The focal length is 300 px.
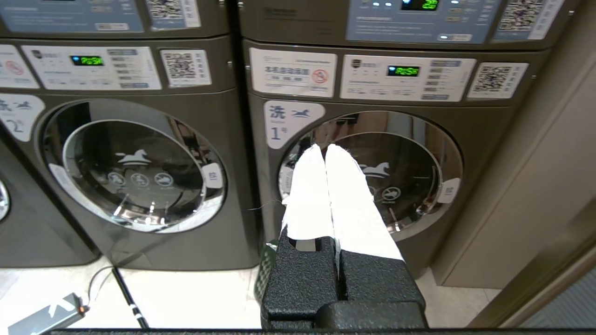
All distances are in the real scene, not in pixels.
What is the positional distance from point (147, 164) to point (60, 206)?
1.621 feet

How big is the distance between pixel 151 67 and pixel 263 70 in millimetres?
257

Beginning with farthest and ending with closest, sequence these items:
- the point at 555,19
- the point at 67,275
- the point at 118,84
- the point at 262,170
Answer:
1. the point at 67,275
2. the point at 262,170
3. the point at 118,84
4. the point at 555,19

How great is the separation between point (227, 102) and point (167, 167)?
1.004 feet

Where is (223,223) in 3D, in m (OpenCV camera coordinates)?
(-0.268, 0.198, 1.087)

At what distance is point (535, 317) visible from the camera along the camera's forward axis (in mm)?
592

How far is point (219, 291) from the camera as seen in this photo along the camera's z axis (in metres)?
1.249

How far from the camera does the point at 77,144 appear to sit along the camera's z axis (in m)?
0.854

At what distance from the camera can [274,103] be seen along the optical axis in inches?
28.84

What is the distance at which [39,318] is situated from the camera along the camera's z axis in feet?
3.657

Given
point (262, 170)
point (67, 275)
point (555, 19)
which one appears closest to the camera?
point (555, 19)

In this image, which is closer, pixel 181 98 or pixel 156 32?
pixel 156 32

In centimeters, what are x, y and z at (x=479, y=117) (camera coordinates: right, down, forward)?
(44.4, -12.4, 73.4)

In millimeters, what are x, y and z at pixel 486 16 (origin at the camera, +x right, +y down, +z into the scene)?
(362, -291, 574)

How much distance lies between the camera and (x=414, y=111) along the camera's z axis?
28.39 inches

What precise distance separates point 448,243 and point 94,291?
1437 millimetres

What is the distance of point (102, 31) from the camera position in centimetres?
63.3

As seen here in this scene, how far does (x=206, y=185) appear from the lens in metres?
0.956

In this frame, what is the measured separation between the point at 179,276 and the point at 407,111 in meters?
1.133

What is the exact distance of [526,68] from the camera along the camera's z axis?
0.650 meters

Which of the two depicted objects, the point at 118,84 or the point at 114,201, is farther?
the point at 114,201

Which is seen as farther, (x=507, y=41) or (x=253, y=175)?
(x=253, y=175)

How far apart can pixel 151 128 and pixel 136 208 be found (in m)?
0.367
